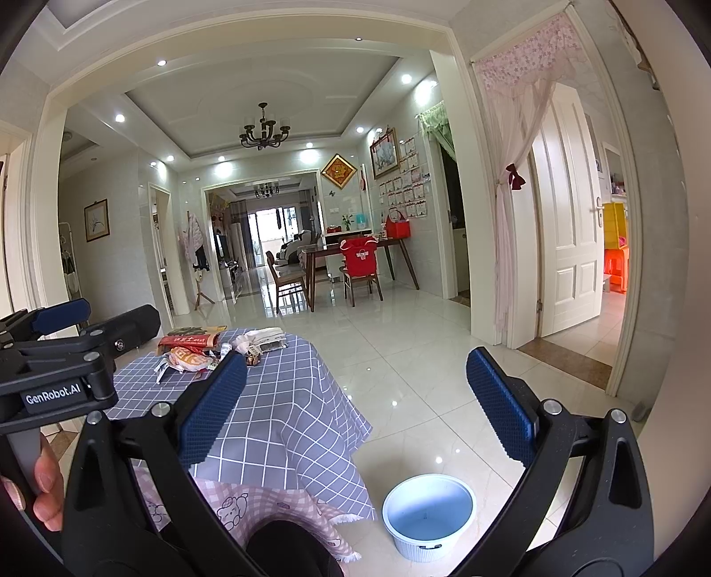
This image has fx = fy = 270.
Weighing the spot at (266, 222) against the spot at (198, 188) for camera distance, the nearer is the spot at (198, 188).
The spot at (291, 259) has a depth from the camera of 5.1 meters.
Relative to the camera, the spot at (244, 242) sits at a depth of 5.0 meters.
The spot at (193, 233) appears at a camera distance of 4.0 meters.
